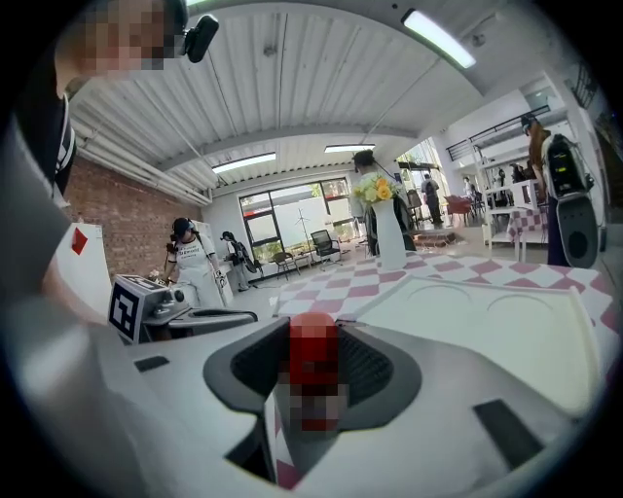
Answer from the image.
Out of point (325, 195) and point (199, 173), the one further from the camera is point (325, 195).
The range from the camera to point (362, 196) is 0.51 metres.
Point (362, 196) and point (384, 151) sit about 4.71 metres from each other.
